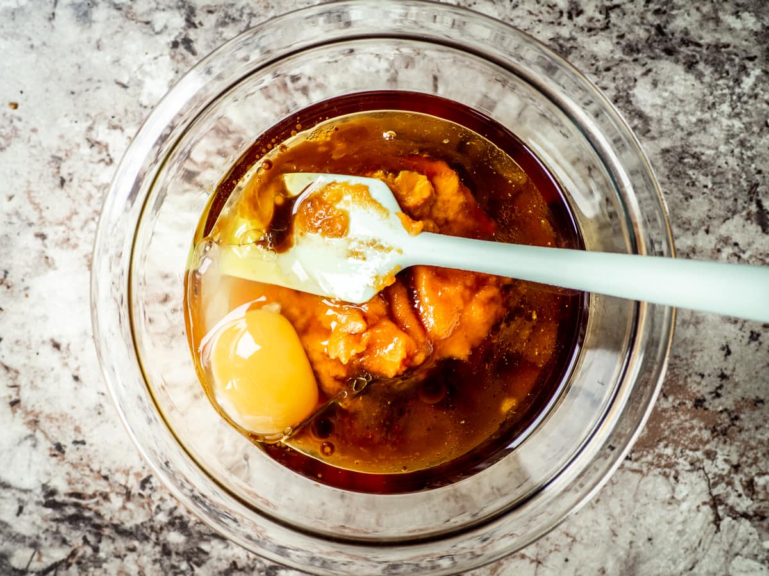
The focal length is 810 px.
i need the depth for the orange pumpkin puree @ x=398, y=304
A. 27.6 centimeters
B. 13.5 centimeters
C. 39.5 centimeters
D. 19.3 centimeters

A

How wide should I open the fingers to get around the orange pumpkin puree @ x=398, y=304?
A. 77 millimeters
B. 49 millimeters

A

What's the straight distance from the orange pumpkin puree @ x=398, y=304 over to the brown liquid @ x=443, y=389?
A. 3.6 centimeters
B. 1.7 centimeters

A

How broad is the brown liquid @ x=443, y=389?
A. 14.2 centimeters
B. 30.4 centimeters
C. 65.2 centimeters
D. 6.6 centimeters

A

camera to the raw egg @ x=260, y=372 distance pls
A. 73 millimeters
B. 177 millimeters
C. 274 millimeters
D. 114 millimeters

C

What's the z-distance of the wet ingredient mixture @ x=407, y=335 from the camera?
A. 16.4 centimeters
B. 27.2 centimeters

B

